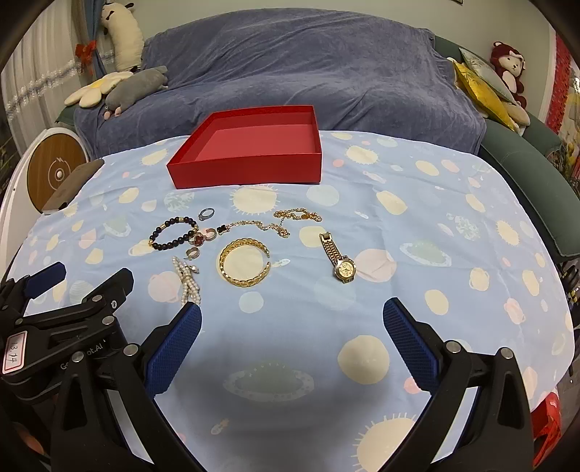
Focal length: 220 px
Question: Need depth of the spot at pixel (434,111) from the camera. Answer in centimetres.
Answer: 72.9 cm

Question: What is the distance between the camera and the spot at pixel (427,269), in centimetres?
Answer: 22.5 cm

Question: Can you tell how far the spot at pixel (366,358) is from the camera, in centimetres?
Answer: 16.8 cm

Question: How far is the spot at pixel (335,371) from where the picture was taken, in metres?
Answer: 0.162 m

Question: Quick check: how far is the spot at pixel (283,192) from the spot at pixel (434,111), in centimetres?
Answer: 92.1 cm

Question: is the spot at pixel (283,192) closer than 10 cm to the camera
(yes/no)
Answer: No

